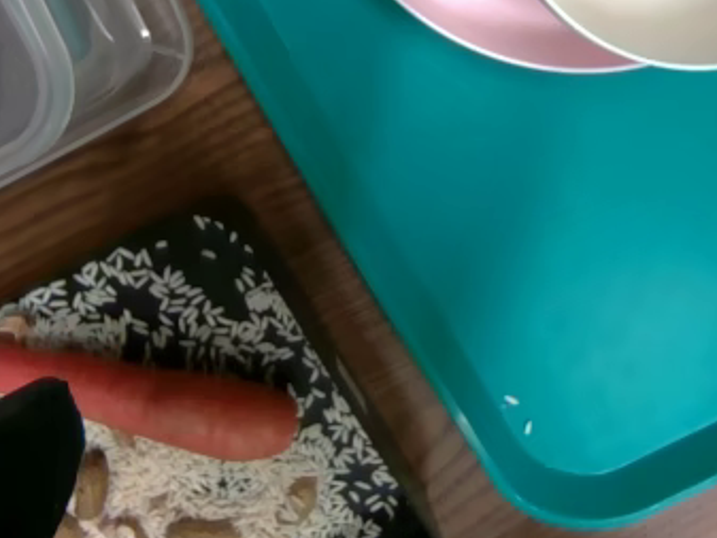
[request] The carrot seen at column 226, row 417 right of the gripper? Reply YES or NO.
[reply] NO.
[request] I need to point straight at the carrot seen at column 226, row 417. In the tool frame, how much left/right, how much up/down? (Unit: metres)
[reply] It's 0.065 metres left and 0.114 metres down in the gripper's frame.
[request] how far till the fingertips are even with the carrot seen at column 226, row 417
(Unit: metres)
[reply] Around 0.111 metres forward.
